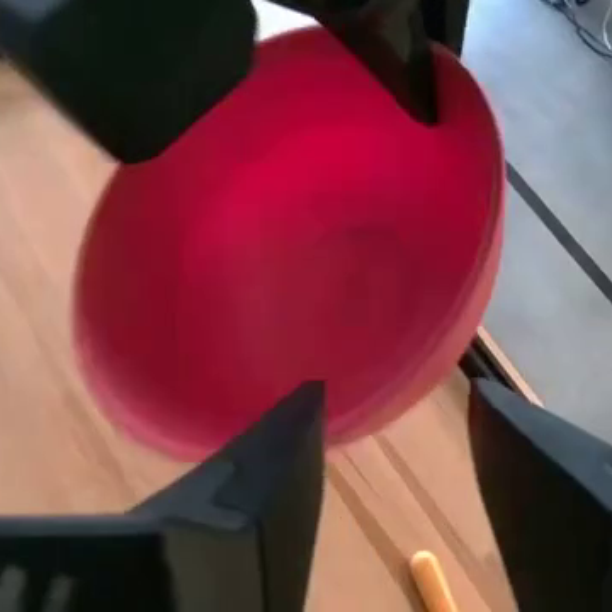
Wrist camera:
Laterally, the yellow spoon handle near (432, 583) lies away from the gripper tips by 41 millimetres right.
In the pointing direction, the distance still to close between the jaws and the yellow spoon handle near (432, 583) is 168 millimetres.
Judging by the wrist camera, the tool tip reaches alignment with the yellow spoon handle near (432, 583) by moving down.
